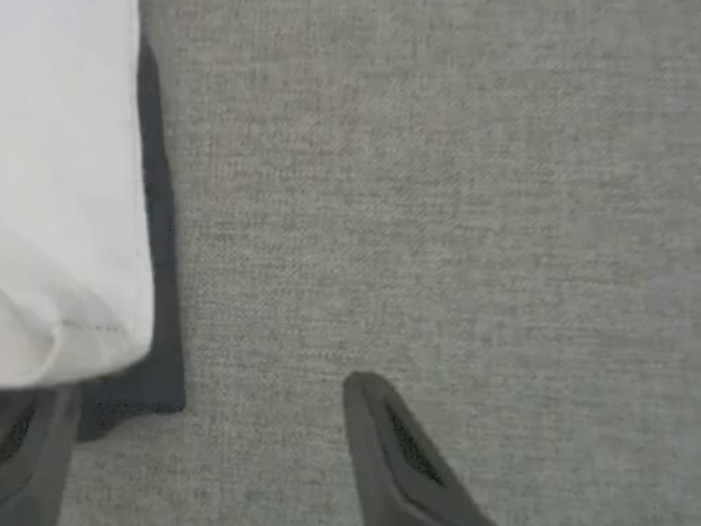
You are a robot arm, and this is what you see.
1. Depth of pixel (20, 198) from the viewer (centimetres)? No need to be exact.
12 centimetres.
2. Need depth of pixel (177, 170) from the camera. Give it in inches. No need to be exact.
6 inches.
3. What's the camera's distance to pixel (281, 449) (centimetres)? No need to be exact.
13 centimetres.
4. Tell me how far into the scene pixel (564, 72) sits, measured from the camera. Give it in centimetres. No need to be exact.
15 centimetres.
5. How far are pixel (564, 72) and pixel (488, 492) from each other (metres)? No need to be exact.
0.08 metres.
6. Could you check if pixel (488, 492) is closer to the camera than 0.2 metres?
Yes.
